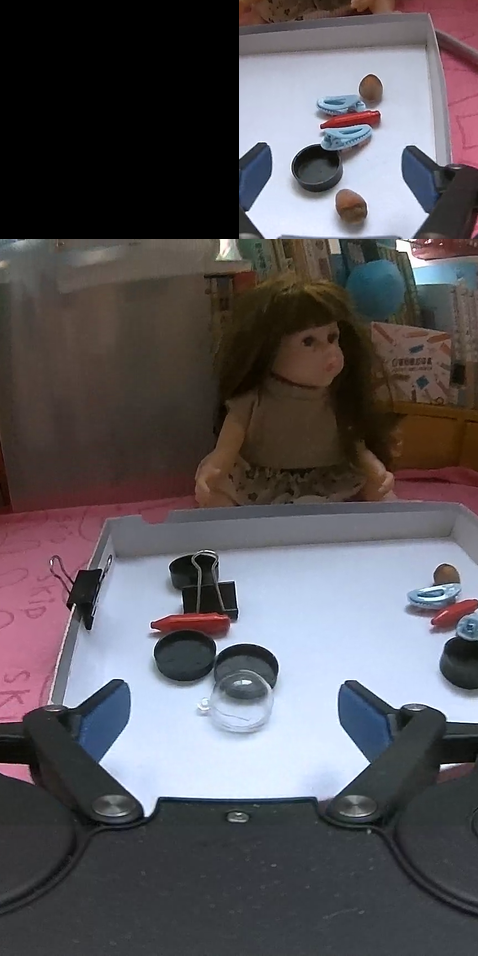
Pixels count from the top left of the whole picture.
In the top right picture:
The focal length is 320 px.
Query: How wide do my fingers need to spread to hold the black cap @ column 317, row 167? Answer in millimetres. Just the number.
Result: 34
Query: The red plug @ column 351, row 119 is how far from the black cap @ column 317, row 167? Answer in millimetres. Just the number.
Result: 46
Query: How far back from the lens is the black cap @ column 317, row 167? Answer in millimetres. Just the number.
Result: 212
